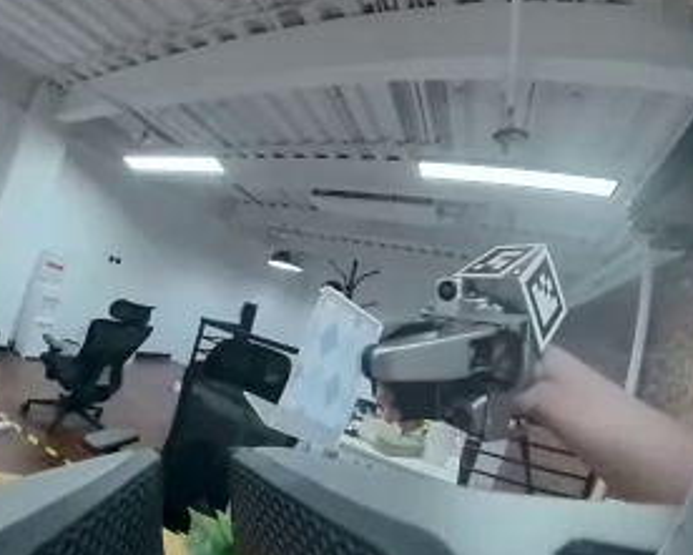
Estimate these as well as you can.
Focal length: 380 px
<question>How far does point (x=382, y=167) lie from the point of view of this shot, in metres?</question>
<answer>Estimated at 4.019 m.</answer>
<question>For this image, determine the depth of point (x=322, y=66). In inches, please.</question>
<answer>Maybe 79.9 in.</answer>
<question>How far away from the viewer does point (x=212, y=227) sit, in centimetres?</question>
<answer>The camera is 563.3 cm from point (x=212, y=227).</answer>
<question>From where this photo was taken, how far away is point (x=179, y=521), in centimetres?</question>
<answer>It's 114.9 cm away.</answer>
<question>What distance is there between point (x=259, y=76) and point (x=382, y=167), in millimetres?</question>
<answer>approx 2060 mm</answer>
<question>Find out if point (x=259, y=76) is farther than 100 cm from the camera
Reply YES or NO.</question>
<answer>YES</answer>
